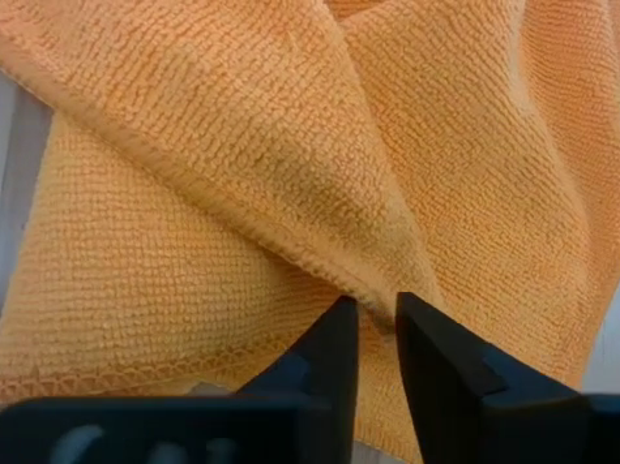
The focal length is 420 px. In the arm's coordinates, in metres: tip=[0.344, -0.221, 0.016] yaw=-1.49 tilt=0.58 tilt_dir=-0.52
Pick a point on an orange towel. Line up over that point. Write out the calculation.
Orange towel: at (373, 290)
Spot straight below the gripper: (374, 312)
Error right in the image ≈ -0.002 m
Error up in the image ≈ 0.005 m
Image right, in the arm's axes = (cos(yaw), sin(yaw)) = (cos(-1.49), sin(-1.49)) = (0.081, -0.997)
Image up, in the arm's axes = (-sin(yaw), cos(yaw)) = (0.997, 0.081)
Move = error right × image right + error up × image up = -0.002 × (0.081, -0.997) + 0.005 × (0.997, 0.081) = (0.005, 0.002) m
New position = tip + move = (0.344, -0.221) + (0.005, 0.002) = (0.349, -0.219) m
Length of the move = √(0.005² + 0.002²) = 0.005 m
Lined up before the move (within 0.02 m)? 0.005 < 0.02, so yes
